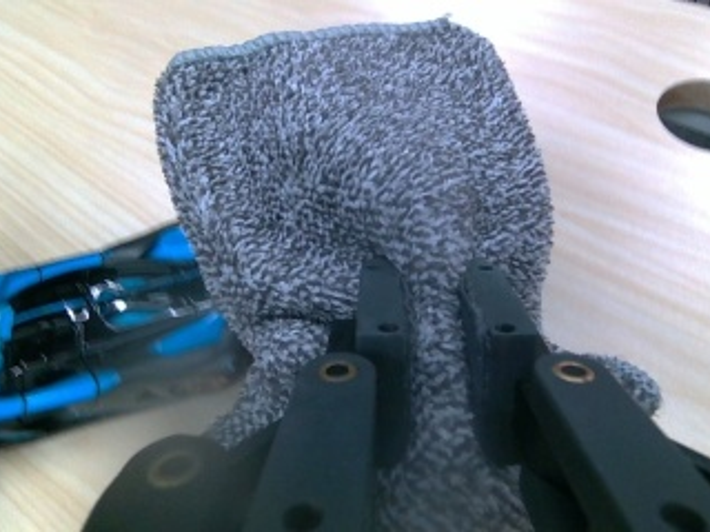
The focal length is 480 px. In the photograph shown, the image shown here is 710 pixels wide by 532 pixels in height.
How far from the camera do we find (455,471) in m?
0.08

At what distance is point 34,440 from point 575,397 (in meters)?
0.20

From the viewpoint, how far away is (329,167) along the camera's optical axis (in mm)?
109

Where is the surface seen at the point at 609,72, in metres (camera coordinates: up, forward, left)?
(0.103, 0.246, -0.135)

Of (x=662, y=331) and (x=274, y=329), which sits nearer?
(x=274, y=329)

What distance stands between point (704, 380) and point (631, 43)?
7.42 inches

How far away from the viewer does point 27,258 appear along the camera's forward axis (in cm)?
23.4

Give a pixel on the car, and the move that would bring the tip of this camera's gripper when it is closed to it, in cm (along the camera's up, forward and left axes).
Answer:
[67, 333], offset (-1.8, 6.5, 11.7)

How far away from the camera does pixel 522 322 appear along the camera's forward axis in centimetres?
7.8

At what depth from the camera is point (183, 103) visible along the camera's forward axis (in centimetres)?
12.1

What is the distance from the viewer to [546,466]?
6.6 cm

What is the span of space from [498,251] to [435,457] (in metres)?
0.05

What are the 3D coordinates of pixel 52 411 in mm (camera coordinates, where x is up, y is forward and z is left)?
(-50, 172, 104)

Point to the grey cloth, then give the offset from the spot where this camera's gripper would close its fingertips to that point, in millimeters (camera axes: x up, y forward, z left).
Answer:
(358, 187), offset (24, -6, 15)

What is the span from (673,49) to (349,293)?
0.26 meters

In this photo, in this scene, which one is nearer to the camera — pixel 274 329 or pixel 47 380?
pixel 274 329

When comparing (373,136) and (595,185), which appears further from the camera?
(595,185)

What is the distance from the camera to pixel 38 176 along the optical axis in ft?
0.85

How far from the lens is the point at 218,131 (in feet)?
0.39
